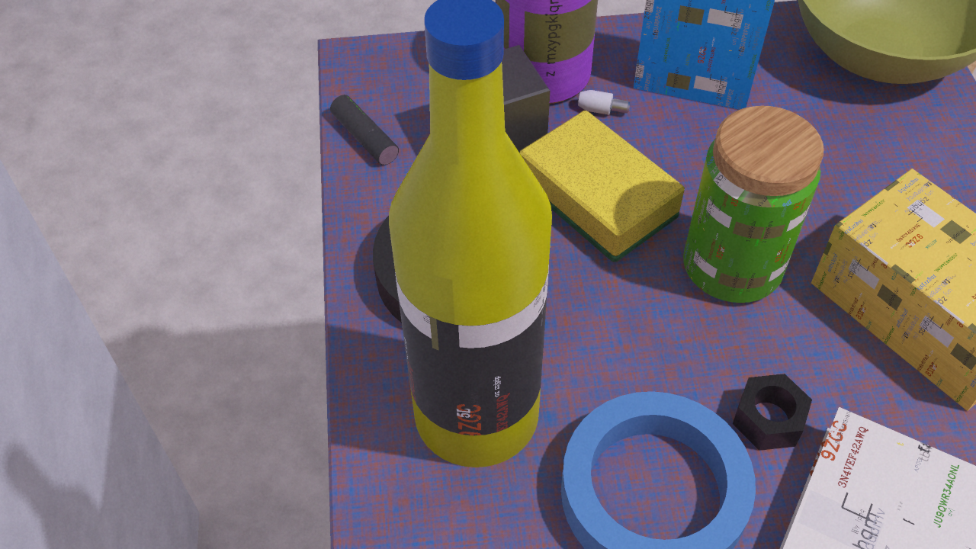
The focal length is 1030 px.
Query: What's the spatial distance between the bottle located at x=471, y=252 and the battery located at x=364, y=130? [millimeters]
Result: Roughly 322 millimeters
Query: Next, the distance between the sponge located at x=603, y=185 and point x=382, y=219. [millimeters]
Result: Roughly 155 millimeters
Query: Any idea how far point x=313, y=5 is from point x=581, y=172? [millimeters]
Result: Roughly 1650 millimeters
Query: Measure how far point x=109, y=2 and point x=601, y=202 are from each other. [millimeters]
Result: Roughly 1854 millimeters
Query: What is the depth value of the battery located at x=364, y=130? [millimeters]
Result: Roughly 748 millimeters
